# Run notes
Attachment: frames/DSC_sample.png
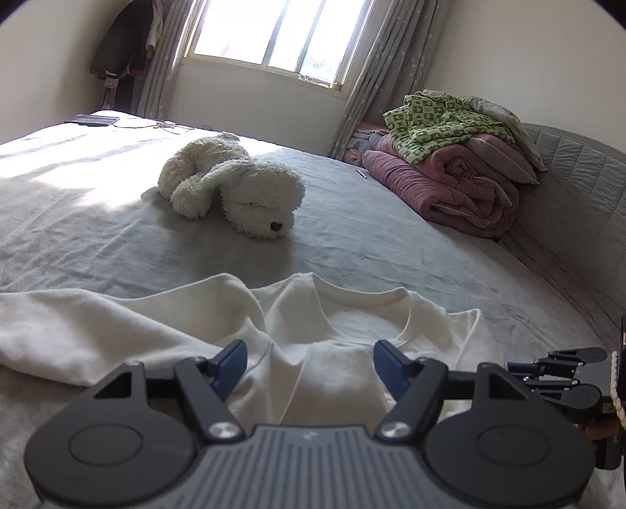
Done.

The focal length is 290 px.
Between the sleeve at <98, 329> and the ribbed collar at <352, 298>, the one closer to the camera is the sleeve.
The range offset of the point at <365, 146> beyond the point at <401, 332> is 57.1in.
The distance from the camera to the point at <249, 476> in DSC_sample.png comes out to 1.8in.
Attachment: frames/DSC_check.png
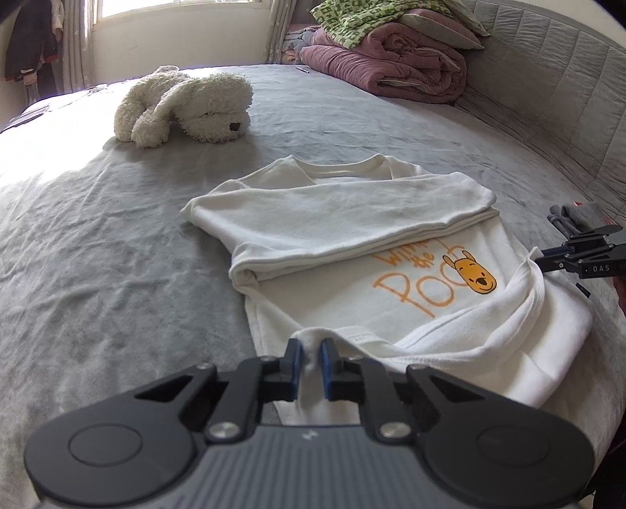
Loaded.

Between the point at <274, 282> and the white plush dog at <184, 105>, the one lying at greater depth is the white plush dog at <184, 105>.
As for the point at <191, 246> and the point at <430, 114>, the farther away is the point at <430, 114>.
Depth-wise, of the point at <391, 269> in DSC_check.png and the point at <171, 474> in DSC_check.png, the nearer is the point at <171, 474> in DSC_check.png.
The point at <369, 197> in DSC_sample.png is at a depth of 36.6in.
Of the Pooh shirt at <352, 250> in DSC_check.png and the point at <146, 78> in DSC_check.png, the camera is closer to the Pooh shirt at <352, 250> in DSC_check.png.
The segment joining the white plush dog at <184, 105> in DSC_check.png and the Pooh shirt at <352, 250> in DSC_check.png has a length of 13.6in.
